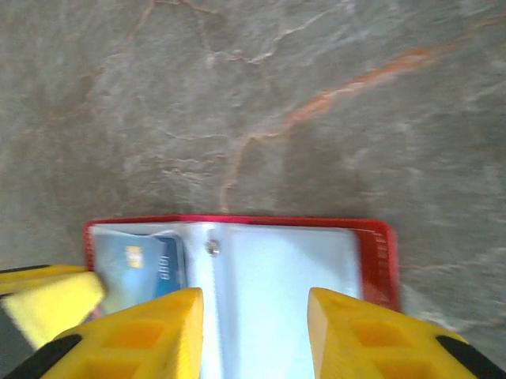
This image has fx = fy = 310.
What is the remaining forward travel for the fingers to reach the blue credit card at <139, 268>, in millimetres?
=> Approximately 51 mm
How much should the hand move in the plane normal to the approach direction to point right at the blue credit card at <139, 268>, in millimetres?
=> 58 mm left / 31 mm down
